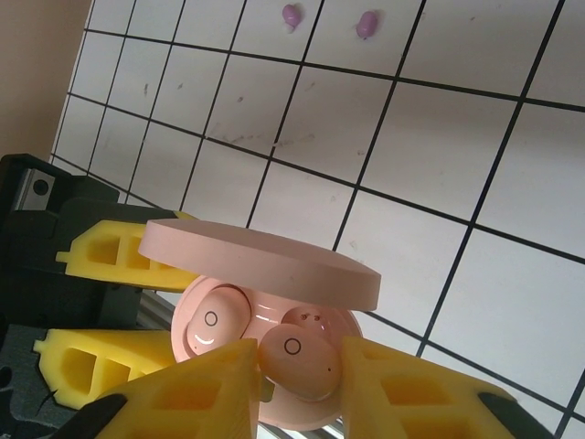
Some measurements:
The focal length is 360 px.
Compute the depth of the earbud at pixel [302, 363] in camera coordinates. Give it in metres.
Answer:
Around 0.084 metres.
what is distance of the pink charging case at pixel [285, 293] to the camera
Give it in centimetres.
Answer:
Around 6.7 centimetres.
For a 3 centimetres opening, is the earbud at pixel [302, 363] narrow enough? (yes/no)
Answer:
Yes.
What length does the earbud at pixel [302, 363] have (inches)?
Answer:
Around 0.8 inches.
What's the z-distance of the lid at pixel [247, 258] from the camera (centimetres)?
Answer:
Around 6.9 centimetres.
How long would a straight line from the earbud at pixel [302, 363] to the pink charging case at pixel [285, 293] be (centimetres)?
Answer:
Around 2.6 centimetres.
